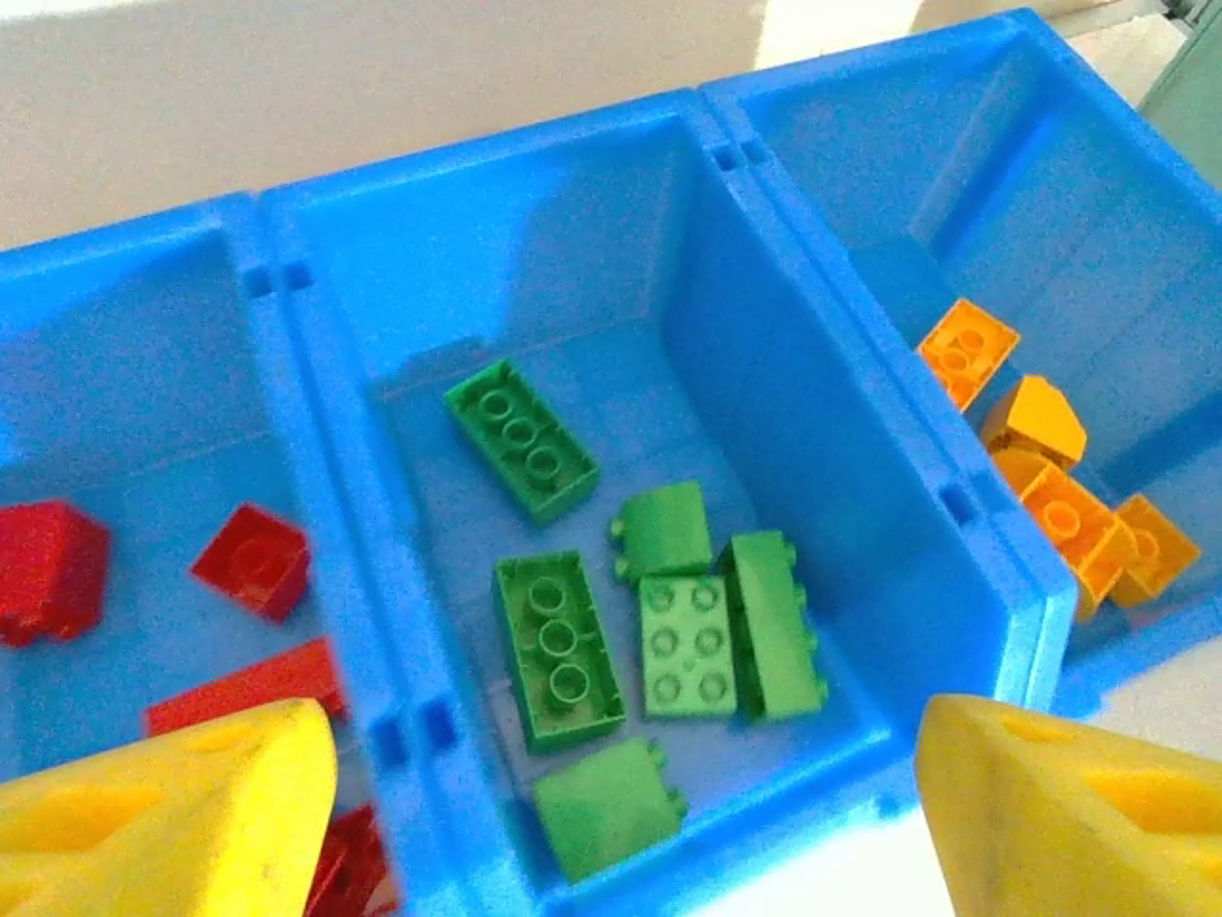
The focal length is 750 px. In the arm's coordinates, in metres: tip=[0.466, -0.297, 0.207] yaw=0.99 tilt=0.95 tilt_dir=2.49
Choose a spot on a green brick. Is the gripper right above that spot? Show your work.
Green brick: at (569, 702)
Where the gripper would land: (579, 810)
Gap right in the picture ≈ -0.003 m
Gap up in the picture ≈ 0.032 m
Picture right, in the arm's axes = (cos(yaw), sin(yaw)) = (cos(0.99), sin(0.99)) = (0.549, 0.836)
Picture up, in the arm's axes = (-sin(yaw), cos(yaw)) = (-0.836, 0.549)
Move = gap right × picture right + gap up × picture up = -0.003 × (0.549, 0.836) + 0.032 × (-0.836, 0.549) = (-0.028, 0.015) m
Goal = tip + move = (0.466, -0.297) + (-0.028, 0.015) = (0.438, -0.282) m
Distance to move = √((-0.028)² + 0.015²) = 0.032 m
Lined up (within 0.02 m)? 0.032 ≥ 0.02, so no
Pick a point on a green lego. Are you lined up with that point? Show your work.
Green lego: at (516, 430)
Where the gripper would land: (579, 810)
Gap right in the picture ≈ -0.027 m
Gap up in the picture ≈ 0.138 m
Picture right, in the arm's axes = (cos(yaw), sin(yaw)) = (cos(0.99), sin(0.99)) = (0.549, 0.836)
Picture up, in the arm's axes = (-sin(yaw), cos(yaw)) = (-0.836, 0.549)
Move = gap right × picture right + gap up × picture up = -0.027 × (0.549, 0.836) + 0.138 × (-0.836, 0.549) = (-0.130, 0.053) m
Goal = tip + move = (0.466, -0.297) + (-0.130, 0.053) = (0.336, -0.244) m
Distance to move = √((-0.130)² + 0.053²) = 0.140 m
Lined up (within 0.02 m)? 0.140 ≥ 0.02, so no
